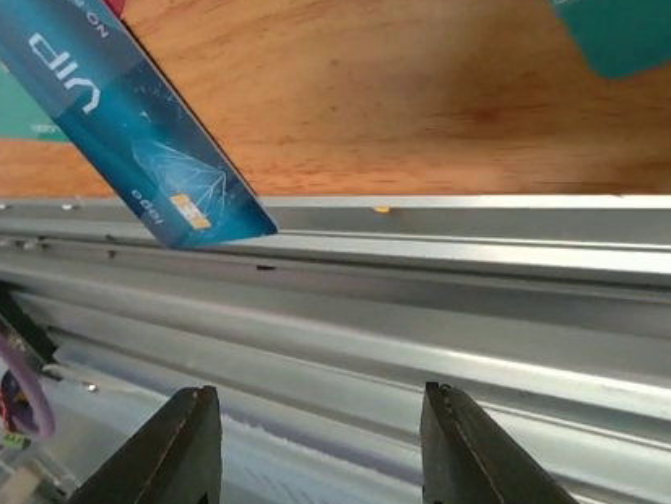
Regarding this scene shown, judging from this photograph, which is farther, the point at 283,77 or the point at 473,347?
the point at 473,347

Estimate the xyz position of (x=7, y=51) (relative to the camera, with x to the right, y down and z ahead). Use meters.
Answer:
(-0.081, -0.050, 0.151)

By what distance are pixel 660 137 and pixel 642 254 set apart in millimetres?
38

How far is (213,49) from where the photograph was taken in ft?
0.364

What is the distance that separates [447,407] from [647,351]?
4.6cm

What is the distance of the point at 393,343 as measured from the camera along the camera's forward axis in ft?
0.479

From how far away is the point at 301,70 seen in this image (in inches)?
4.06

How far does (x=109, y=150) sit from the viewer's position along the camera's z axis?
158 millimetres

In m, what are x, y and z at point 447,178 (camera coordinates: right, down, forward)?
(0.018, -0.012, 0.103)

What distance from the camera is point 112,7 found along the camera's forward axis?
11.7 cm

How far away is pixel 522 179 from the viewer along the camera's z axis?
9.5cm

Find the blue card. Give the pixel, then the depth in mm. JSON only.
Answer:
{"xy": [103, 78], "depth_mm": 137}

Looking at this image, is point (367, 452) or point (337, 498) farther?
point (337, 498)

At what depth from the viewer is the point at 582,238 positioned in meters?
0.116

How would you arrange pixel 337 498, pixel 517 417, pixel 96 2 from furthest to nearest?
pixel 337 498
pixel 517 417
pixel 96 2

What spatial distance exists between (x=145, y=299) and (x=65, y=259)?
0.068 metres

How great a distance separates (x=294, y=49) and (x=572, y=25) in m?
0.044

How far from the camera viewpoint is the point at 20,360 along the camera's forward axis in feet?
0.950
